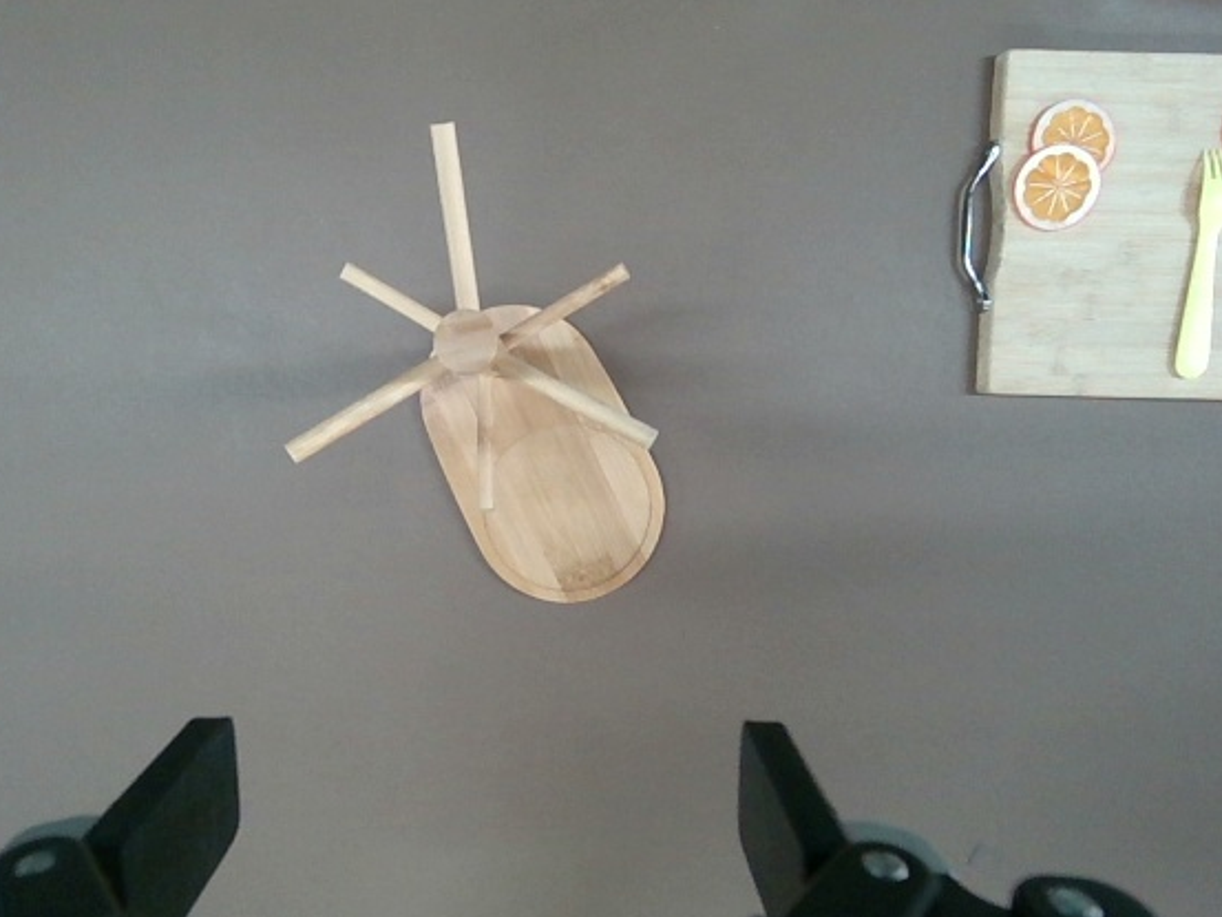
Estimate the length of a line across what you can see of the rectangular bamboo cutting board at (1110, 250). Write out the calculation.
True span: about 23.8 cm
Edges: (1108, 397), (1115, 54)
Span in pixels = sqrt((1115 - 1108)^2 + (397 - 54)^2) = 343 px
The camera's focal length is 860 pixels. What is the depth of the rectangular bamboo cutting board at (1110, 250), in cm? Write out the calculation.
Depth = focal length * true span / span in pixels = 860 * 23.8 / 343 = 59.7 cm
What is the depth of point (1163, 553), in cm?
63.5
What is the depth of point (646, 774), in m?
0.64
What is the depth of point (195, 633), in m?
0.62
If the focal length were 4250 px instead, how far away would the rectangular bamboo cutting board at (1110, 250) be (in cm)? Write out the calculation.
Depth = focal length * true span / span in pixels = 4250 * 23.8 / 343 = 294.9 cm
